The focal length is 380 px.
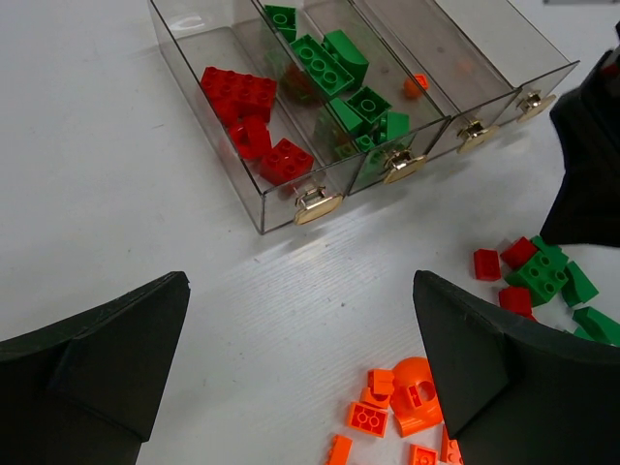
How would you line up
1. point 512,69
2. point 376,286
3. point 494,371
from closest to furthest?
1. point 494,371
2. point 376,286
3. point 512,69

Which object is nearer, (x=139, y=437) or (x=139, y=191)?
(x=139, y=437)

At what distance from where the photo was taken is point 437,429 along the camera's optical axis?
0.849 ft

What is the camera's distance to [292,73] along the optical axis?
31.1cm

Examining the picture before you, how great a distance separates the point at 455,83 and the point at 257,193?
0.273 meters

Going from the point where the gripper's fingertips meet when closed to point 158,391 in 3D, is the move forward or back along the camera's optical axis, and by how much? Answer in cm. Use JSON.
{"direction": "back", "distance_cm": 2.5}

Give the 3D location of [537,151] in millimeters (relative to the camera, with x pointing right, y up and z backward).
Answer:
(224, 86, -375)

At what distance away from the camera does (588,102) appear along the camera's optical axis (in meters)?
0.192

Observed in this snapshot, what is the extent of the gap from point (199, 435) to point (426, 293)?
18.6 centimetres

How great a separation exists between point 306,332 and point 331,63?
0.240 meters

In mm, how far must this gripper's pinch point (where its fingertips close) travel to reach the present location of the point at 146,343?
59

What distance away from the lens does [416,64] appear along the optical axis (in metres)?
0.400

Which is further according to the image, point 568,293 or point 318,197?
point 568,293

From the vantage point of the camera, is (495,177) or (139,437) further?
(495,177)

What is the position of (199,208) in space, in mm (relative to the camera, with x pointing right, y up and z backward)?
(-90, 23, -299)

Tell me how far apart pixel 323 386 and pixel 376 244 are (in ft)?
0.384

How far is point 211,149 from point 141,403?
0.247 metres

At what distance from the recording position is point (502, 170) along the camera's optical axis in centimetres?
35.9

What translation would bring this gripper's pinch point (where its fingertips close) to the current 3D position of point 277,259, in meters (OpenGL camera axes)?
(-0.021, 0.000, -0.142)

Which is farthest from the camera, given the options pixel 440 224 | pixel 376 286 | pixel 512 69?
pixel 512 69

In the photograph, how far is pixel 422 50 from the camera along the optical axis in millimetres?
410

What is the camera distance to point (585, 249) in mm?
336

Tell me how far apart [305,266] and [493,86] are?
294 mm

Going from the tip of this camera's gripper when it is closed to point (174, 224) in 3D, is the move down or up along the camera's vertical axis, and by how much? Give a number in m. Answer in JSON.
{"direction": "up", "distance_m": 0.027}

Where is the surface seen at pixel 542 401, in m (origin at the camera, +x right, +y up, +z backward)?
(0.041, -0.029, -0.066)

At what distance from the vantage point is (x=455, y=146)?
35.0cm

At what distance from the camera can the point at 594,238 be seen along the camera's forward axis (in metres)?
0.245
